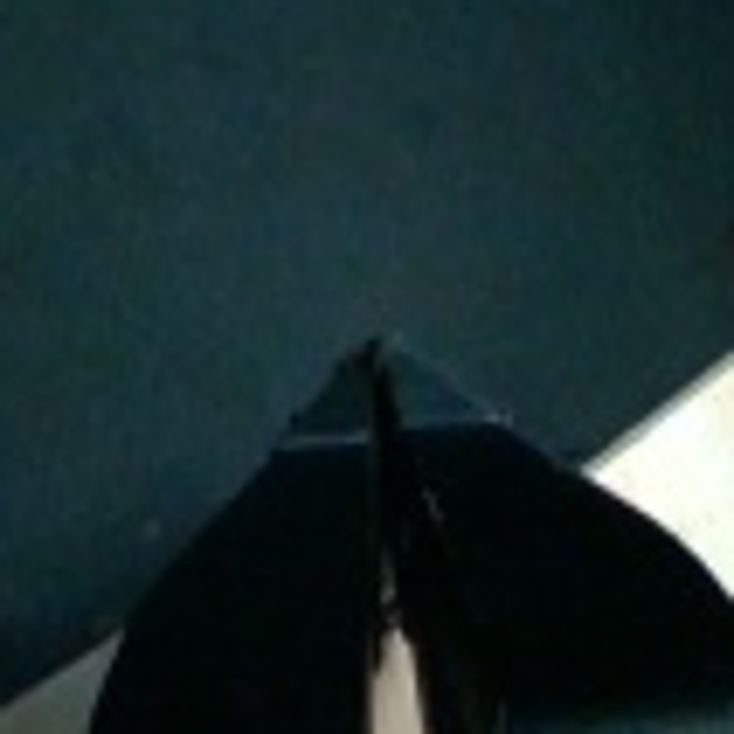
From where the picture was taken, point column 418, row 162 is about 27.9 cm away.
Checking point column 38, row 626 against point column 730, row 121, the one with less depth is point column 38, row 626.
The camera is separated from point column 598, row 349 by 30.9 cm.
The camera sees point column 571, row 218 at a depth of 30.8 cm.
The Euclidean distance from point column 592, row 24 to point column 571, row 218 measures 4.7 cm.
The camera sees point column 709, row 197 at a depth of 34.2 cm.
